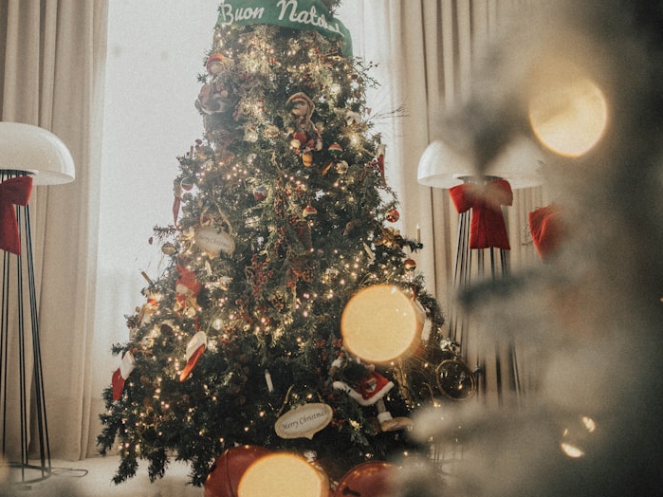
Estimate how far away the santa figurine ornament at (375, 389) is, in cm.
236.9
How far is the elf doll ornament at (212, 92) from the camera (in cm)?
282.4
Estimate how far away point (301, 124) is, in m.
2.730
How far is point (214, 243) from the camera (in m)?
2.582
